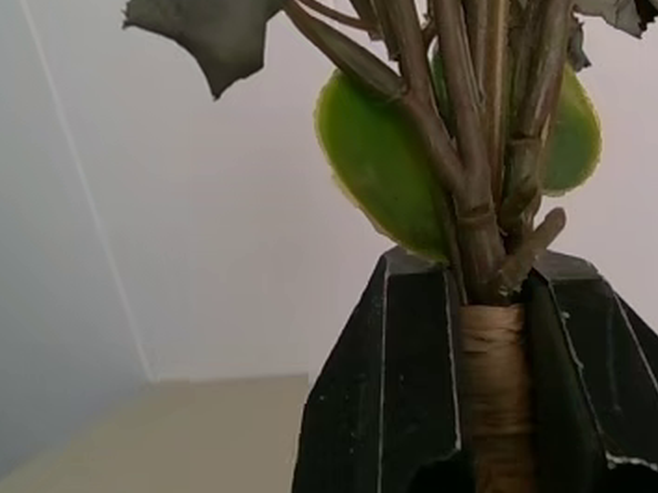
Q1. In this picture, how far from the camera is point [328, 460], in centimeters?
A1. 6.3 cm

Q2. Can you tell me which is farther away, point [539, 432] or point [77, 116]?
A2. point [77, 116]

Q3. which of point [458, 4] and point [39, 188] does the camera see from farther away
A3. point [39, 188]

Q4. Tell me how far into the scene point [400, 26] sits, measured from the camera. (in centimeters)
A4. 9.1 cm

Q5. What's the camera's distance to point [530, 201], in centimeters?
A5. 8.6 cm

